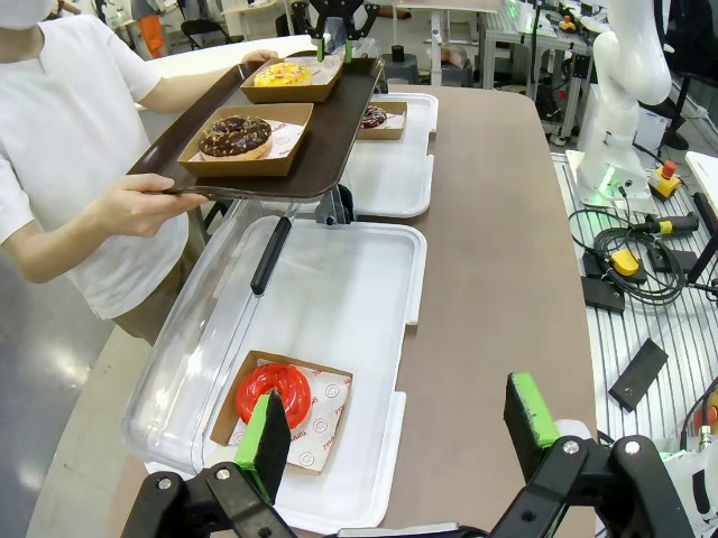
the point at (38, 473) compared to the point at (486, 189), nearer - The point at (486, 189)
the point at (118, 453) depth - 128.5 cm
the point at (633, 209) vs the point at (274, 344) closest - The point at (274, 344)
